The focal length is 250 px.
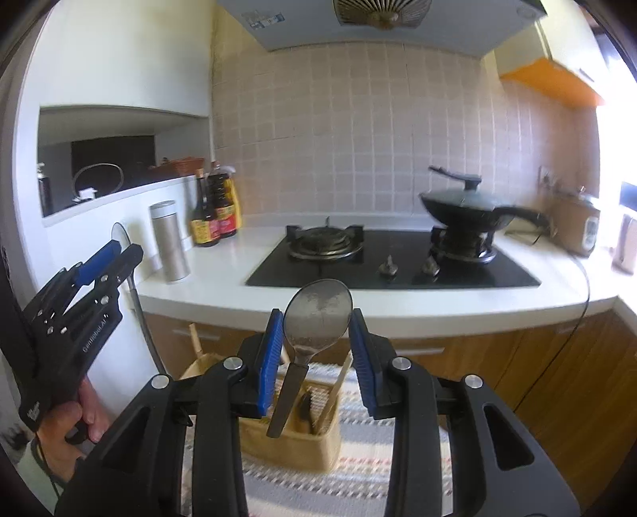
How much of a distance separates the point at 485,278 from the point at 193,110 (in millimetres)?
1096

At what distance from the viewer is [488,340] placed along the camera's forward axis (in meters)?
0.41

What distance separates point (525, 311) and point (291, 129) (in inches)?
36.91

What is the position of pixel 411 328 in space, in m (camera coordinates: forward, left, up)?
(0.401, -0.167, -0.124)

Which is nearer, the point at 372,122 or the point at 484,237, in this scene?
the point at 484,237

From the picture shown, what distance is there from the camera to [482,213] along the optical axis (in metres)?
0.48

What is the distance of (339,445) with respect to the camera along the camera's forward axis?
262 mm

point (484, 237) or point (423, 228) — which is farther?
point (423, 228)

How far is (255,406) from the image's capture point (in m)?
0.06

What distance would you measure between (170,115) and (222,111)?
247 mm

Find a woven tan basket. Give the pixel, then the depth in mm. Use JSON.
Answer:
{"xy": [294, 442], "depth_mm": 189}

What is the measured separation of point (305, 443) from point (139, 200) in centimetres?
70.3

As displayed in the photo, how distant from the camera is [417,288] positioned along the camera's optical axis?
46.9 centimetres

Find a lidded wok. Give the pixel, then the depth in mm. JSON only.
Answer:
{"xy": [462, 207], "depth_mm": 509}

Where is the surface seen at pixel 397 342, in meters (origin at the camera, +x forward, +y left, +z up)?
(0.432, -0.152, -0.160)

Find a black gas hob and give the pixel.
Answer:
[398,262]

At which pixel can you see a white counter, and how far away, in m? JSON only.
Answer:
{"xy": [398, 313], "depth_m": 0.403}

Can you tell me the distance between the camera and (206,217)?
2.489 feet

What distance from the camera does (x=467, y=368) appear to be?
44.9 cm

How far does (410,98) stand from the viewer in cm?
73.2

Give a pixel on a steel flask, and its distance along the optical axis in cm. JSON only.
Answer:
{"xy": [169, 242], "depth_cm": 51.0}

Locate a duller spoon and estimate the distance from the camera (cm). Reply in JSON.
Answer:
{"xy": [318, 310], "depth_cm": 12.3}

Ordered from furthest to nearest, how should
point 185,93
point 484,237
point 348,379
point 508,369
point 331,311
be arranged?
point 185,93 > point 484,237 > point 508,369 > point 348,379 > point 331,311
